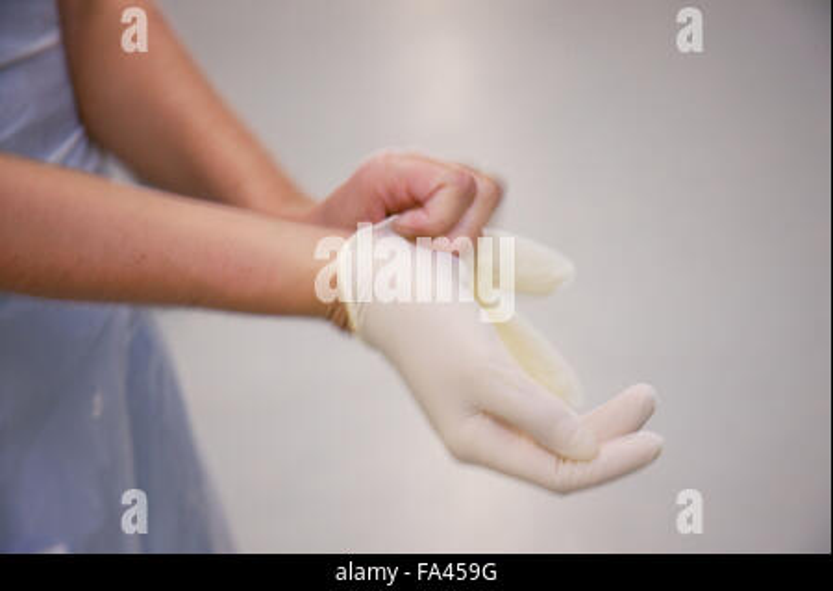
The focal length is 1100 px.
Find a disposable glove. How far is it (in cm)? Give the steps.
Position in the image: (489, 364)
Edges: (345, 245), (619, 475)
Size in the image = √((619 − 345)² + (475 − 245)²) = 358 px
Real size ≈ 18.0 cm
Distance = focal length × real size / size in the image = 1100 × 18.0 / 358 = 55.3 cm
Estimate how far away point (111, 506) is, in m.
0.64
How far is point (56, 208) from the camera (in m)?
0.50
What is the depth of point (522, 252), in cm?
62.3
